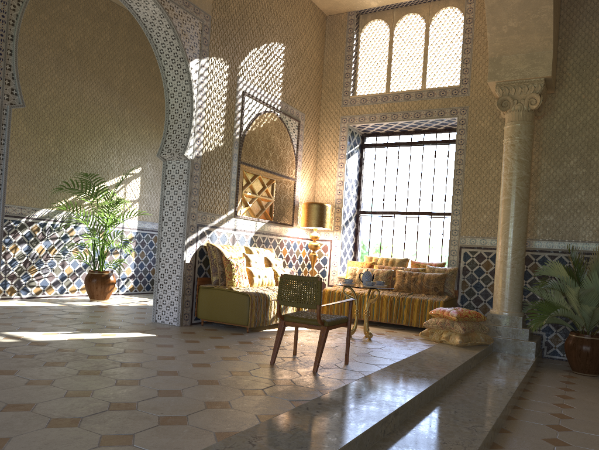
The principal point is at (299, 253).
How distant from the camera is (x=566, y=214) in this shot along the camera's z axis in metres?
11.0

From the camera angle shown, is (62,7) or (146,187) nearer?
(62,7)

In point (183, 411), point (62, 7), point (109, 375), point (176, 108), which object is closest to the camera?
point (183, 411)

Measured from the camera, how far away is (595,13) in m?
10.9

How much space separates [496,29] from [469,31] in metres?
1.86

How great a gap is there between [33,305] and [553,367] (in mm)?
10819

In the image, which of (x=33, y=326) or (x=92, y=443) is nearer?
(x=92, y=443)

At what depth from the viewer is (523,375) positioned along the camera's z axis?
818 centimetres

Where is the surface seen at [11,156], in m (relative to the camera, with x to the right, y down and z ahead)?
(-6.59, -2.23, 11.85)

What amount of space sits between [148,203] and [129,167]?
1.24 meters

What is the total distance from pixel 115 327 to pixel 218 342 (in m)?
2.05

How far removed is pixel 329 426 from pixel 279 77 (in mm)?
9521

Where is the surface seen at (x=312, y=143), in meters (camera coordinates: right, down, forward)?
(0.35, -2.91, 13.73)

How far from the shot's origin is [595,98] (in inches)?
426

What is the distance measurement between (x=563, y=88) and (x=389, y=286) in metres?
5.67

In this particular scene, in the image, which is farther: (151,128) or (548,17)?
(151,128)

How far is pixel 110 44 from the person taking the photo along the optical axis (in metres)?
14.1

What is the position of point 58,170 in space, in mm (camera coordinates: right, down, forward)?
(-6003, -2081, 12886)

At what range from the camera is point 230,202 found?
10758mm

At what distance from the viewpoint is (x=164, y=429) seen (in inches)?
163

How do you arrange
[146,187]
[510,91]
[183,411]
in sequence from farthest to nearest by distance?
[146,187]
[510,91]
[183,411]

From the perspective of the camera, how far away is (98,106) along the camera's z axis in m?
13.8

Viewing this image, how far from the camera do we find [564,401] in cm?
749
